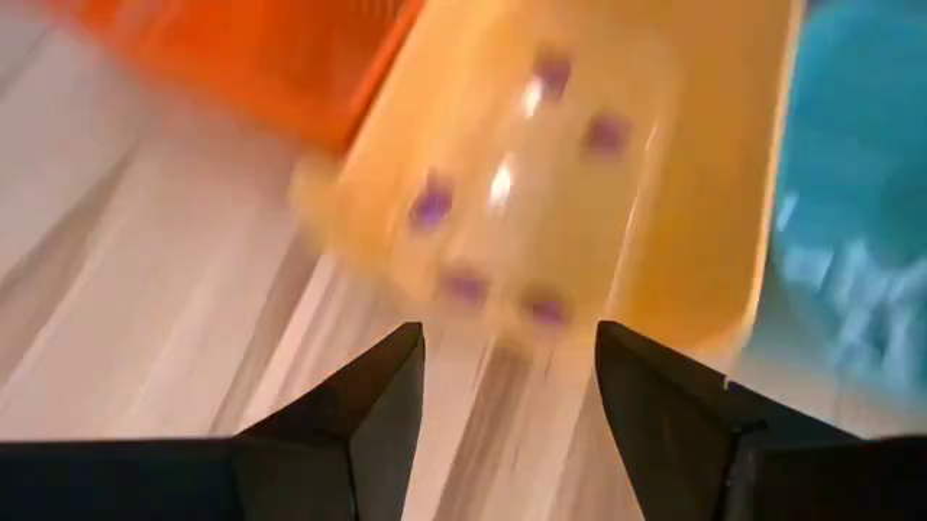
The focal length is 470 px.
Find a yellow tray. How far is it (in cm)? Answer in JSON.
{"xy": [713, 48], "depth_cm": 22.0}
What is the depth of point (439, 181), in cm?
22.4
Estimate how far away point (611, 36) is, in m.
0.247
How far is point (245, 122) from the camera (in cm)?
22.9
